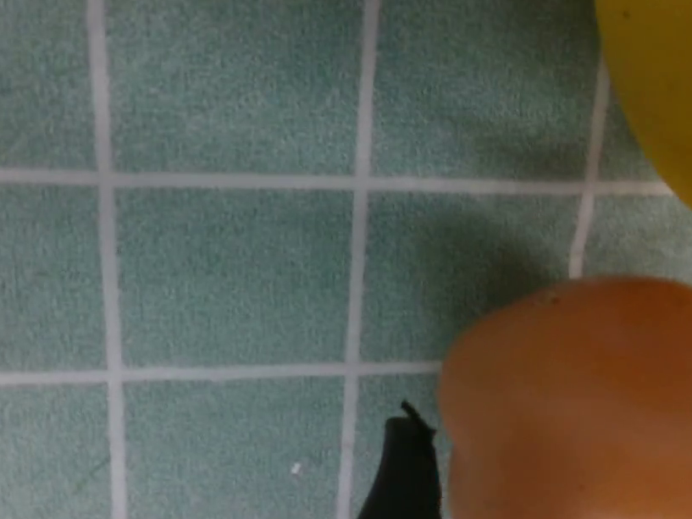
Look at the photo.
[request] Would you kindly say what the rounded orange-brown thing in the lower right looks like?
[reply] It looks like a smooth, rounded fruit or vegetable, though the blur makes its exact kind unclear.
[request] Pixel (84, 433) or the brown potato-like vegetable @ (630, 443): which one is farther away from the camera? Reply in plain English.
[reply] Probably pixel (84, 433).
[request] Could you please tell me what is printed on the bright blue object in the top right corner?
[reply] That object is yellow, not blue, and no print is visible.
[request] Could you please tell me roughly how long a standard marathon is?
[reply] About 42.2 kilometres
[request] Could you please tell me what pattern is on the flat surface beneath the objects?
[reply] A grid of pale lines
